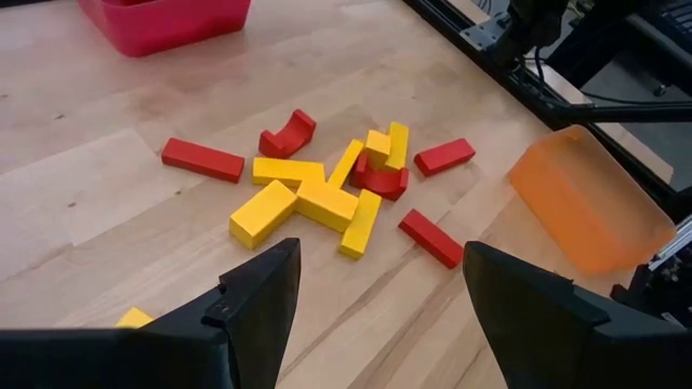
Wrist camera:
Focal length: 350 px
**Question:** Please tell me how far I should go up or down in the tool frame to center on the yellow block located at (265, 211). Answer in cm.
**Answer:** It's 6.7 cm down in the gripper's frame.

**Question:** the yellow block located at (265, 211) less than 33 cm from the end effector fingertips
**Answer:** Yes.

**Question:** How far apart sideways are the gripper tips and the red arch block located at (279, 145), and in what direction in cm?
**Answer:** Should be 8.6 cm left.

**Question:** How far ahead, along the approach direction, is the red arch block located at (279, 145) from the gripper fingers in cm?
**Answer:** 27.7 cm ahead.

